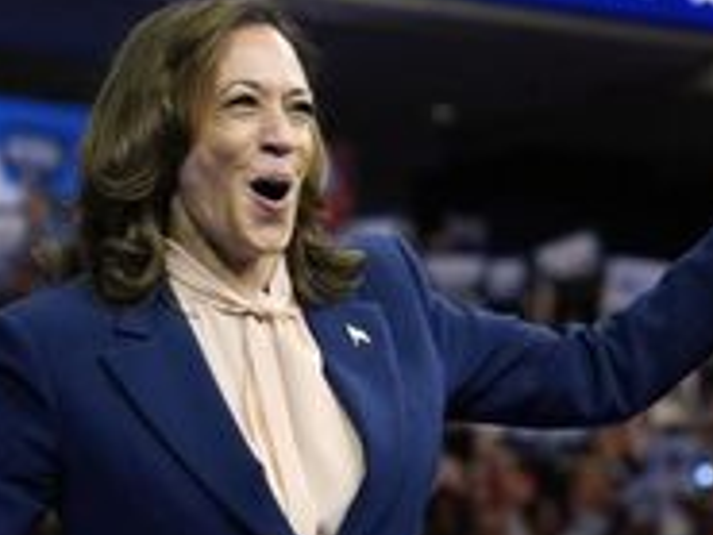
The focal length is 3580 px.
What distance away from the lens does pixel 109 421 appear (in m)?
3.17

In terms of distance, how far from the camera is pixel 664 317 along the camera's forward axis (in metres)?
3.44

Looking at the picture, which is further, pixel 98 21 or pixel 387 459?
pixel 98 21

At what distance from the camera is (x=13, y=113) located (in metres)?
17.5

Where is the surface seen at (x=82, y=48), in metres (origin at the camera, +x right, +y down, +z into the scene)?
(-1.29, -1.04, 16.96)

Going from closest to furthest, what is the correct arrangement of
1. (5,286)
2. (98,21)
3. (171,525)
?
(171,525)
(5,286)
(98,21)

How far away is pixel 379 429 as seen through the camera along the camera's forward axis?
10.4 feet

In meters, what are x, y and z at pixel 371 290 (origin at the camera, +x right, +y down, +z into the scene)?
(0.01, 0.02, 3.36)

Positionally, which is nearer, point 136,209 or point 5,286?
point 136,209

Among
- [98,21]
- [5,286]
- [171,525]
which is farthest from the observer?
[98,21]

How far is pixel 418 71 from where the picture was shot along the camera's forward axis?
17.5 m

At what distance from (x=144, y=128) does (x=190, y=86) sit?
6cm

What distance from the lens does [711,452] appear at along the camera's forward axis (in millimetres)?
12590

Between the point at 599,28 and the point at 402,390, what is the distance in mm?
13195

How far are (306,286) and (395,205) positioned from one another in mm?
16047

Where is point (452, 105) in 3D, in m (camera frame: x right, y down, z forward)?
(0.49, -0.83, 18.33)

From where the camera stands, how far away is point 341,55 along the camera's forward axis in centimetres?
1710

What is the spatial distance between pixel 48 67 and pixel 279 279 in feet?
46.8

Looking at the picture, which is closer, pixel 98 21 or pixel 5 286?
pixel 5 286

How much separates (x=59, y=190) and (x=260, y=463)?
1327 centimetres

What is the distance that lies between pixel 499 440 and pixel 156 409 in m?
8.81

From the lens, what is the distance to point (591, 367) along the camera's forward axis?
3.42 meters

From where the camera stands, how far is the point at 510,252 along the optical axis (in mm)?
18641
